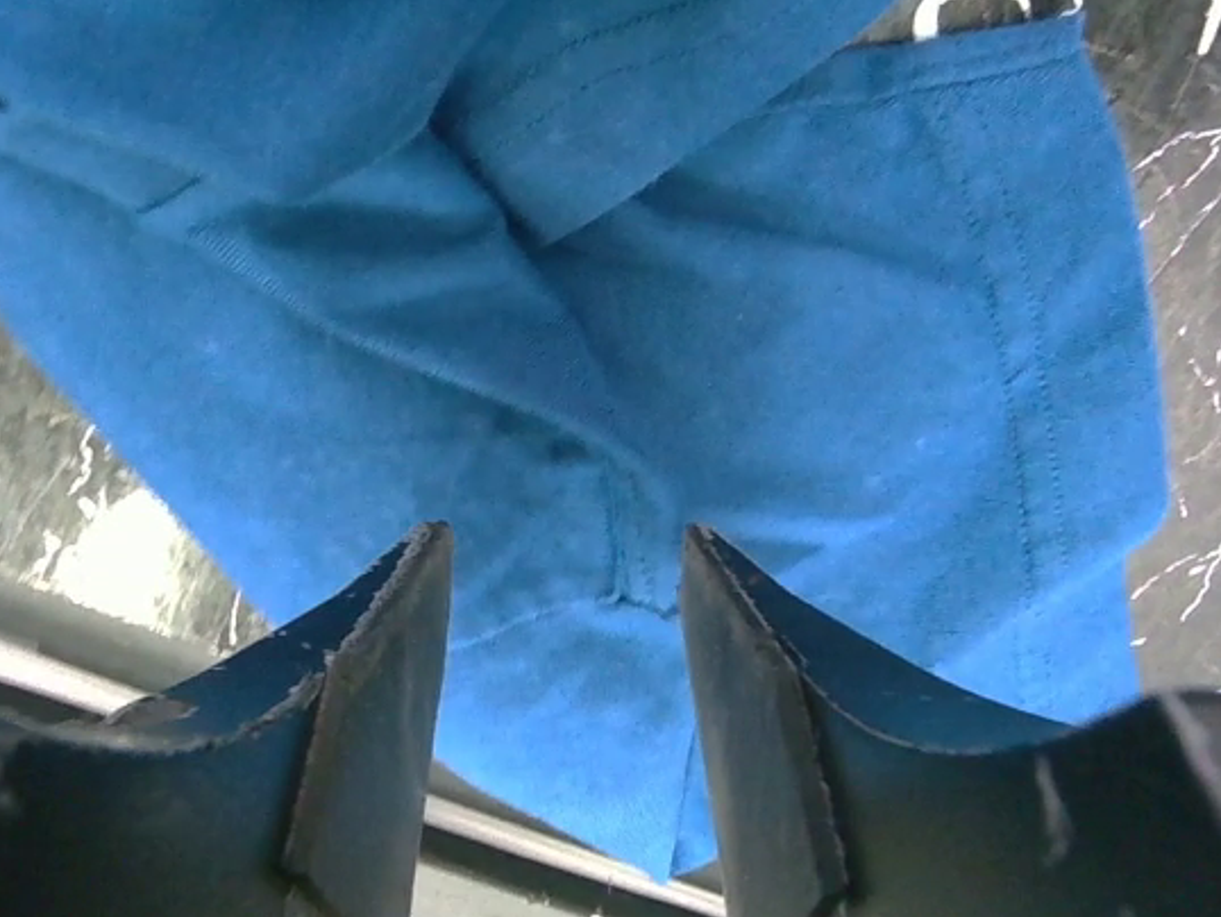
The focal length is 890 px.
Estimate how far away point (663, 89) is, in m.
0.12
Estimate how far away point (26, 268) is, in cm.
13.3
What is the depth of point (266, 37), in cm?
9.7
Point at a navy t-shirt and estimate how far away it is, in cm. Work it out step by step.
Position in the image: (790, 332)
Opposite edges: (53, 379), (1158, 379)
Apparent size = 1158 - 53 = 1105 px
Physical size ≈ 18.7 cm
Distance from the camera = focal length × physical size / apparent size = 890 × 18.7 / 1105 = 15.1 cm
